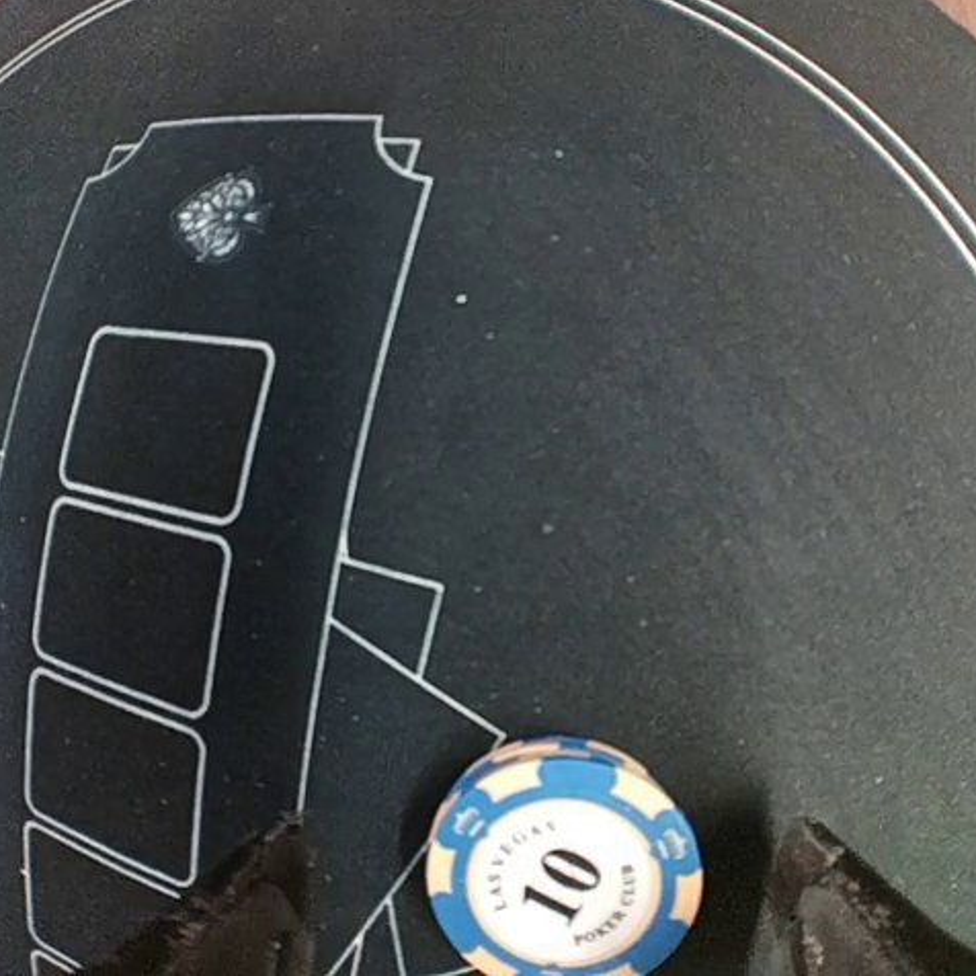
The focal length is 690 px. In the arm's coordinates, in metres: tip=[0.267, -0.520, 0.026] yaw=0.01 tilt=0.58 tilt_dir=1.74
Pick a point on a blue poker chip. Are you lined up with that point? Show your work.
Blue poker chip: at (566, 856)
Spot straight below the gripper: (543, 862)
Gap right in the picture ≈ 0.004 m
Gap up in the picture ≈ 0.003 m
Picture right, in the arm's axes = (cos(yaw), sin(yaw)) = (cos(0.01), sin(0.01)) = (1.000, 0.010)
Picture up, in the arm's axes = (-sin(yaw), cos(yaw)) = (-0.010, 1.000)
Move = gap right × picture right + gap up × picture up = 0.004 × (1.000, 0.010) + 0.003 × (-0.010, 1.000) = (0.004, 0.003) m
Target = tip + move = (0.267, -0.520) + (0.004, 0.003) = (0.271, -0.517) m
Distance to move = √(0.004² + 0.003²) = 0.005 m
Lined up (within 0.02 m)? 0.005 < 0.02, so yes
